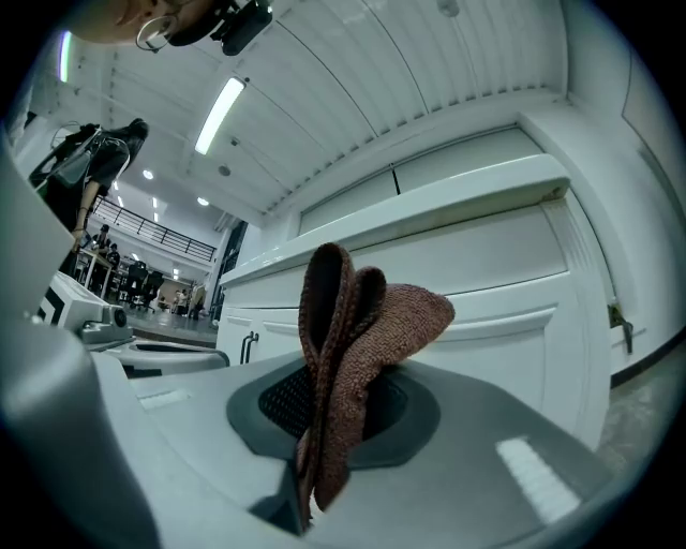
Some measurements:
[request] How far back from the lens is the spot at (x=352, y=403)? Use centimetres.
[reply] Somewhere near 6.8cm.
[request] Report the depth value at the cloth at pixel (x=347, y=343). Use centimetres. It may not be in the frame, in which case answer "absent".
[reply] About 7.9cm from the camera.
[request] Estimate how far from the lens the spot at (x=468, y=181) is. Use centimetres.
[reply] It's 16.0cm away.
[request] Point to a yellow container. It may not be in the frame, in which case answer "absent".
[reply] absent
